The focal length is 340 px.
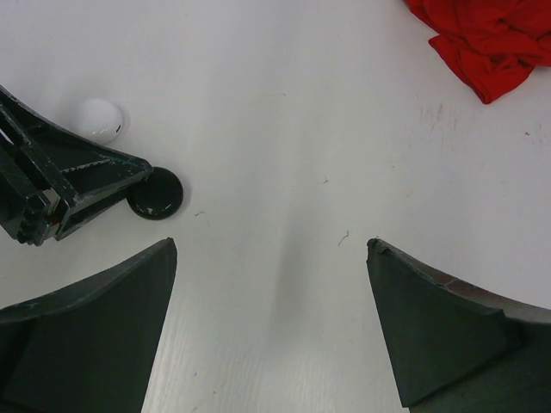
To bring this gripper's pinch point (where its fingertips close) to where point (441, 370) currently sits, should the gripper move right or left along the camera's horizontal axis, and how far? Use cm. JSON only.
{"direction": "right", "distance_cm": 4.4}

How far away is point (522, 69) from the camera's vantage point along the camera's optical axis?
1.180 ft

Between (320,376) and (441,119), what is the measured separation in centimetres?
28.3

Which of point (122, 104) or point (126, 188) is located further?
point (122, 104)

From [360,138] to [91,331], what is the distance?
0.311 metres

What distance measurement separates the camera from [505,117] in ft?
1.174

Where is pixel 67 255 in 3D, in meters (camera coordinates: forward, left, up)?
(0.296, 0.185, -0.043)

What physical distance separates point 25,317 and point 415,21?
0.467 meters

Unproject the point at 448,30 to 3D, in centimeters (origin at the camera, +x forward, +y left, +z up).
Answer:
(37.4, -19.5, 20.0)

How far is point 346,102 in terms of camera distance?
357 mm

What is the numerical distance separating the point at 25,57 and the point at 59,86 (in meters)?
0.058

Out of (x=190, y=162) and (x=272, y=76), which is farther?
(x=272, y=76)

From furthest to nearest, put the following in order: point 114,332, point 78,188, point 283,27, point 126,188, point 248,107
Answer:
point 283,27 > point 248,107 > point 126,188 > point 78,188 > point 114,332

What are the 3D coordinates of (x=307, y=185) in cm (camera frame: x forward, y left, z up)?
(32.6, -3.1, 2.2)

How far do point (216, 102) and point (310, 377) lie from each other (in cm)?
27.6

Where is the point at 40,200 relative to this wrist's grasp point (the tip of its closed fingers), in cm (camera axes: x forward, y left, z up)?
(5.5, 14.3, 2.2)

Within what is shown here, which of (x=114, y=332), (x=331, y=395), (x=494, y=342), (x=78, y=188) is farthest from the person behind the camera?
(x=331, y=395)

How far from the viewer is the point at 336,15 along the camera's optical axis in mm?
397

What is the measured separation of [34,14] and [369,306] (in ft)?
1.581

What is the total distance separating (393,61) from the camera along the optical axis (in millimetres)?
378

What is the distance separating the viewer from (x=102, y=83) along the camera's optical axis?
35.6 cm

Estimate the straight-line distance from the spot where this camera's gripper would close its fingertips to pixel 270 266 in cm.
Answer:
15.4

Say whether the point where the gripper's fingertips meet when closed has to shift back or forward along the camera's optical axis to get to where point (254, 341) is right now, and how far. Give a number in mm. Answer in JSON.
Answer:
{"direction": "forward", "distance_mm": 130}

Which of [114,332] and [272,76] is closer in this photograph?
[114,332]

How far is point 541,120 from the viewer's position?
358mm

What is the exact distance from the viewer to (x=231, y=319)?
28.4 cm

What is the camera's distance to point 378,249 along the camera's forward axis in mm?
135
